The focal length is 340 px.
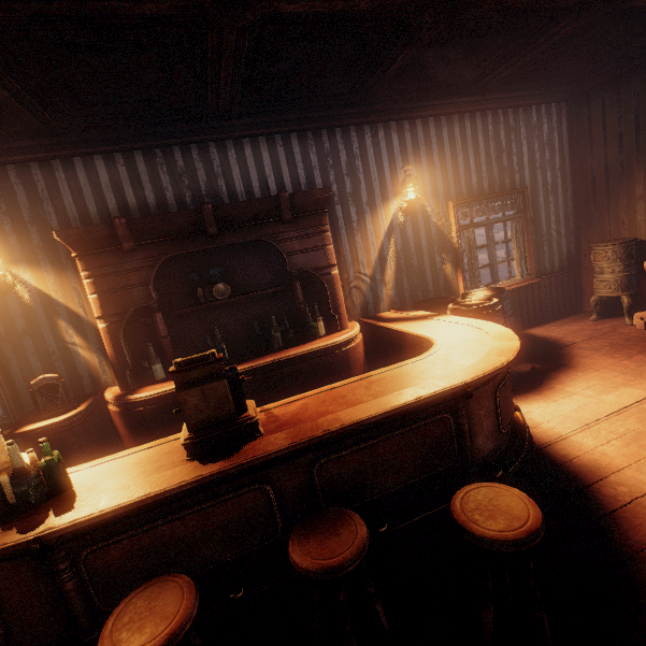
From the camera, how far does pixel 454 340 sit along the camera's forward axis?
3403 millimetres

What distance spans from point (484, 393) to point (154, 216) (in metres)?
3.78

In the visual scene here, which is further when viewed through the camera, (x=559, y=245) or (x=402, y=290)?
(x=559, y=245)

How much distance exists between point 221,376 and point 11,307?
11.5 feet

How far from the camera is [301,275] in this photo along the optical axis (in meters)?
4.92

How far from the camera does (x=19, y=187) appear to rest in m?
3.84

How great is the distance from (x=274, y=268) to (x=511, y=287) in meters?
4.12

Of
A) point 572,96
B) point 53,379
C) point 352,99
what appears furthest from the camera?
point 572,96

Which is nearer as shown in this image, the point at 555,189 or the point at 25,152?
the point at 25,152

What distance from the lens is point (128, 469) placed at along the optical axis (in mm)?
2199

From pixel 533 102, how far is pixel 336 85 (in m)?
3.83

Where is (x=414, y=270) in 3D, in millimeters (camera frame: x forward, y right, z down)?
(5547, 1463, -845)

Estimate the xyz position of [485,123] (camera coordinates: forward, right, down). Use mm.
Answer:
(5627, 2636, -3251)

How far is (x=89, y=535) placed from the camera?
1.88 metres

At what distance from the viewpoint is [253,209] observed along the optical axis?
165 inches

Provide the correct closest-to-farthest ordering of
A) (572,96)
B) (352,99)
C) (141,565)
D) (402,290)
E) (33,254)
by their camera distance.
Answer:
(141,565), (33,254), (352,99), (402,290), (572,96)

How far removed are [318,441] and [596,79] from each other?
7189mm

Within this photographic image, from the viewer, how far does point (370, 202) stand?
5173 mm

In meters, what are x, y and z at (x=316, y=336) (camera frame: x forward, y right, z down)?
(4.61, -0.09, 0.19)

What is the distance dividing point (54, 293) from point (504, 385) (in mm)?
4939

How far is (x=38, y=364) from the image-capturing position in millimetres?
4102

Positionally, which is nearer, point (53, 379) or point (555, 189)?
point (53, 379)

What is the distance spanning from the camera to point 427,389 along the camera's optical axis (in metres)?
2.43
